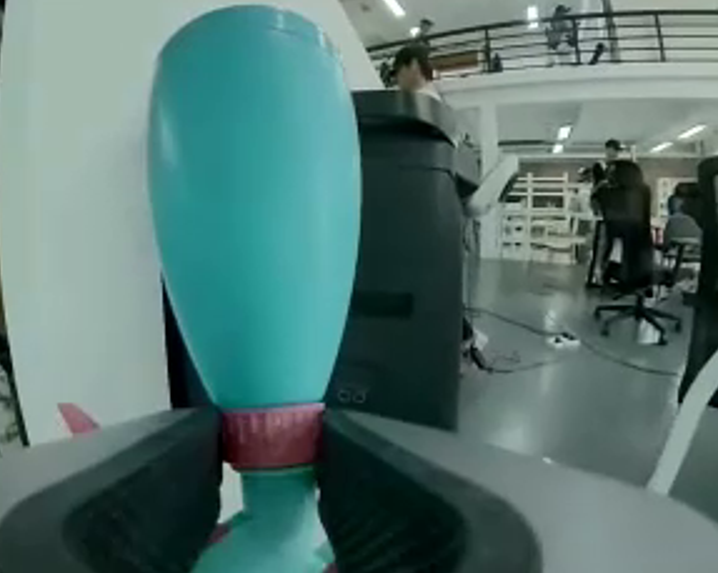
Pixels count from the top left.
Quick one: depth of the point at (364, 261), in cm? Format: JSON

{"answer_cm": 60.2}

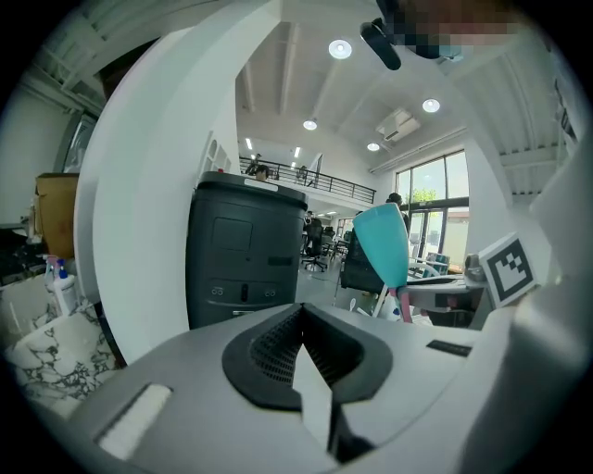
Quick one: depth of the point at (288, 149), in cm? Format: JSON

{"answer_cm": 524.6}

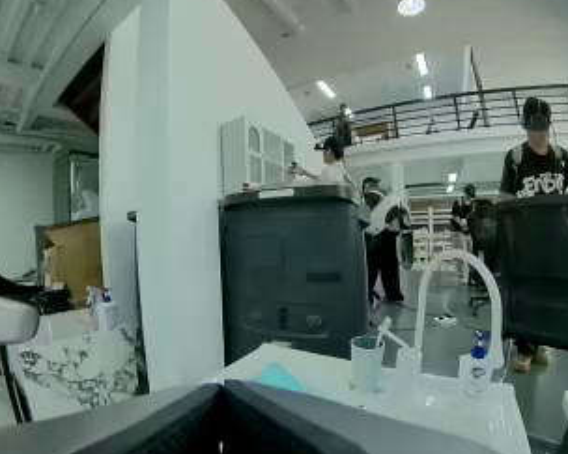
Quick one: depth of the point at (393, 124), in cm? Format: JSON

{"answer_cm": 560.2}

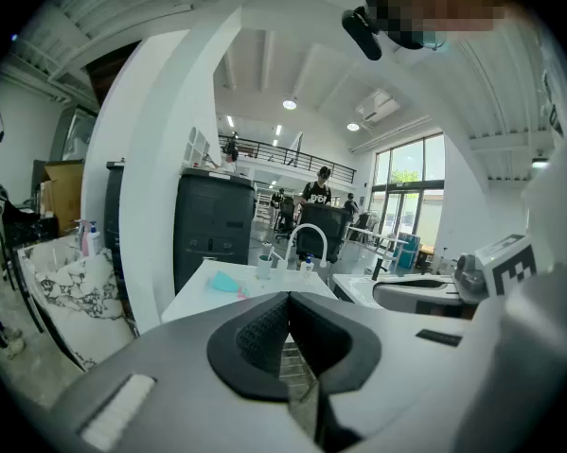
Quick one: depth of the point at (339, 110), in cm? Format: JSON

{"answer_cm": 447.1}

